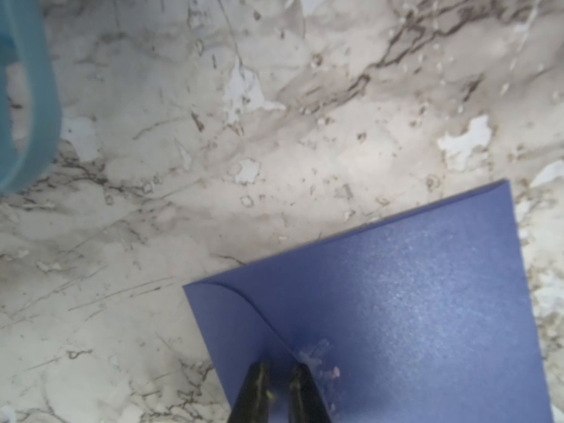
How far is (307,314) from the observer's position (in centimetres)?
9.3

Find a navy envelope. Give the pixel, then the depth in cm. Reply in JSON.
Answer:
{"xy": [404, 311], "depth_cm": 9.1}

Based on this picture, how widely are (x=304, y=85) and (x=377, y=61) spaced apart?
2.3 cm

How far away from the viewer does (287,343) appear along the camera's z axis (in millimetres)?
94

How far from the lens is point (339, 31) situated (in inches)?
3.25

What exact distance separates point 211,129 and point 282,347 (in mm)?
76

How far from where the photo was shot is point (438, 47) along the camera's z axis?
0.081 meters

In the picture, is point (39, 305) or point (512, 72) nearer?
point (512, 72)

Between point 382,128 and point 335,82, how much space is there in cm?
2.0

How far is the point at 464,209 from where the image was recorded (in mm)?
85

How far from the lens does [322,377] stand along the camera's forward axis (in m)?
0.095

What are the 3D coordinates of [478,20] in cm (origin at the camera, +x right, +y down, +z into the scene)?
(5.6, -5.1, 7.9)

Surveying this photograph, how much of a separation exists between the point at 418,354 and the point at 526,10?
10.4 centimetres

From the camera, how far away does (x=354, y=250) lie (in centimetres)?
8.9

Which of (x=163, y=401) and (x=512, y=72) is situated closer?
(x=512, y=72)

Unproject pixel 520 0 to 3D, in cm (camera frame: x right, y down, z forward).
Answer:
(6.6, -5.5, 7.8)

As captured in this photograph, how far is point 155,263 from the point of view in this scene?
0.097 m
